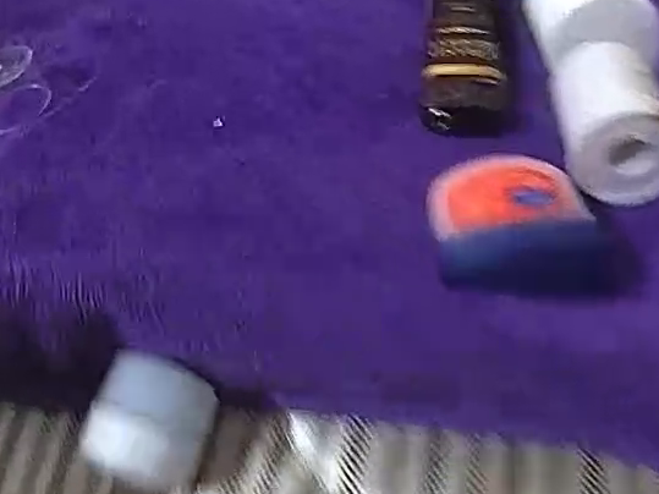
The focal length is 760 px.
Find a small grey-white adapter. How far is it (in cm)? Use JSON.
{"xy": [147, 428], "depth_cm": 13.8}
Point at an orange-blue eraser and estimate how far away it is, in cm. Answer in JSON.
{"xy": [517, 223], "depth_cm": 14.8}
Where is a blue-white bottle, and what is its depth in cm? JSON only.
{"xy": [585, 44], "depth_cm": 17.5}
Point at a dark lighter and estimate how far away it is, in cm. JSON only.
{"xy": [465, 54], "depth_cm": 20.0}
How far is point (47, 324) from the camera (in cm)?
14.2
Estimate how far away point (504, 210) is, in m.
0.151
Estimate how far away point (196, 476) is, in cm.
15.3
